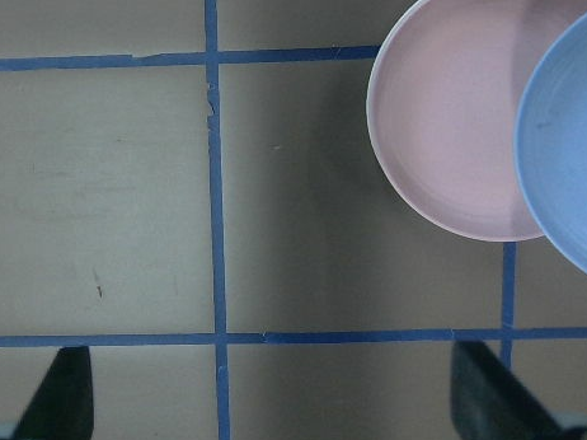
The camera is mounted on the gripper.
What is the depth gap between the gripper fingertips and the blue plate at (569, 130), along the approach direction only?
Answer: About 10.2 inches.
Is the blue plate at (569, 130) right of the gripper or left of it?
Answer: Right.
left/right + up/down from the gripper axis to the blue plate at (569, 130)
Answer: 9.0 inches to the right; 1.5 inches up.
